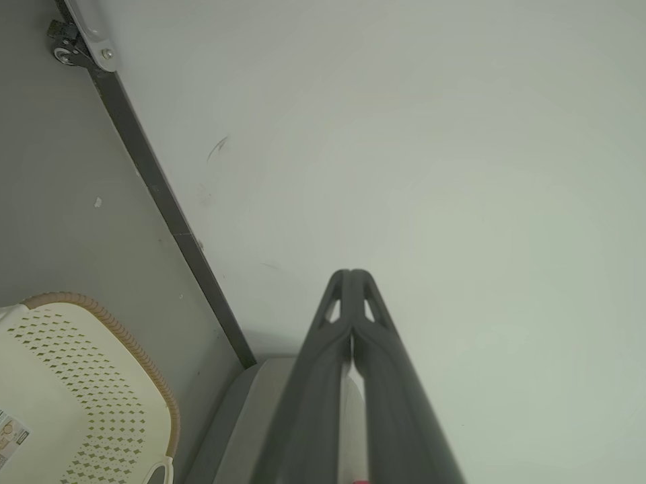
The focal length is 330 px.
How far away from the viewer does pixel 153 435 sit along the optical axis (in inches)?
18.51

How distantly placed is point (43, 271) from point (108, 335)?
153 millimetres

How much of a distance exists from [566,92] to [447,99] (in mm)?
167

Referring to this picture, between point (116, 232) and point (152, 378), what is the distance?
0.867 ft

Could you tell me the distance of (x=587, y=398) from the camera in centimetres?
74.5

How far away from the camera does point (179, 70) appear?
20.83 inches

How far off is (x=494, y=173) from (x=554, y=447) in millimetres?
893

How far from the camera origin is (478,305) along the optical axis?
66.1 centimetres

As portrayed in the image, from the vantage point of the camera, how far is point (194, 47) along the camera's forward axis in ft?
1.657

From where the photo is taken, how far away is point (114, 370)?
44.8cm

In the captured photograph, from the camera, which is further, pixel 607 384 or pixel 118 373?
pixel 607 384

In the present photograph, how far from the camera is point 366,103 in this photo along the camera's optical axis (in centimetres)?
49.7

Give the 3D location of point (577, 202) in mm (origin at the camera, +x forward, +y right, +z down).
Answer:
(501, 423, -66)

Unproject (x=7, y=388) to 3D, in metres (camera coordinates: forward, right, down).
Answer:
(0.413, -0.382, 0.177)

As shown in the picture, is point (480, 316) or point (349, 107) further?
point (480, 316)

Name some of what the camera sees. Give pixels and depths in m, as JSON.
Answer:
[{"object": "basket", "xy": [54, 389], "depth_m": 0.461}]

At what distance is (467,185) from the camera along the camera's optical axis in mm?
530

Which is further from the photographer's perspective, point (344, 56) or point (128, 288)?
point (128, 288)
